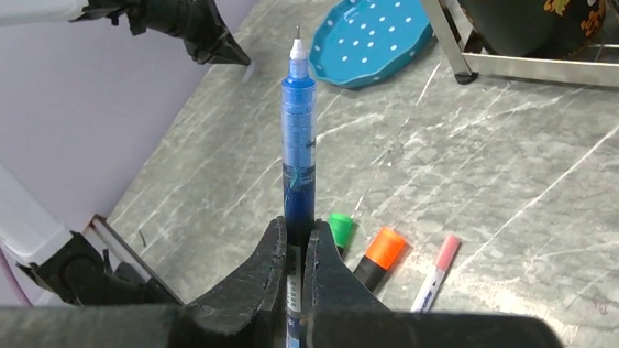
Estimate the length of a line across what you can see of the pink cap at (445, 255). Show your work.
Physical size ~ 3.1 cm
Endpoints: (440, 268), (454, 235)
Apparent size = sqrt((454 - 440)**2 + (268 - 235)**2) = 36 px
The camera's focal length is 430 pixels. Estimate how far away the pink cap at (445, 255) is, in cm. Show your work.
Depth = focal length * physical size / apparent size = 430 * 3.1 / 36 = 37.0 cm
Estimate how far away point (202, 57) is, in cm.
68.2
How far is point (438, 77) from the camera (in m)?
0.482
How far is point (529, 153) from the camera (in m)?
0.375
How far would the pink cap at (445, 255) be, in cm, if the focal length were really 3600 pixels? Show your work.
Depth = focal length * physical size / apparent size = 3600 * 3.1 / 36 = 310.0 cm
